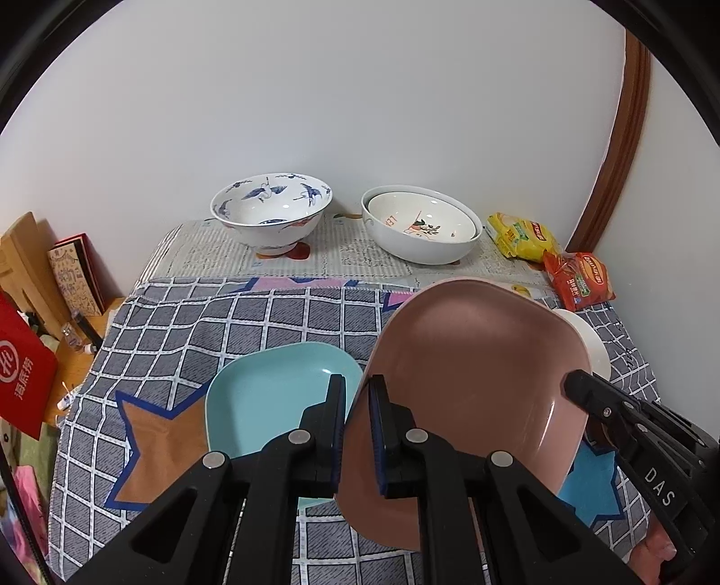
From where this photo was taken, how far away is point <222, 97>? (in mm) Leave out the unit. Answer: 313
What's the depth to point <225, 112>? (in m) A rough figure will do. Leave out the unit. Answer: 0.33
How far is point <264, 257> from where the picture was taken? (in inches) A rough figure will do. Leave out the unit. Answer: 16
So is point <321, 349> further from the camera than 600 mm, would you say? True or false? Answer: false
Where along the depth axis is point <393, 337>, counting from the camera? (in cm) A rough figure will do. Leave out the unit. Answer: 12
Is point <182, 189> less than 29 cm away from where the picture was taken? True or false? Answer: false
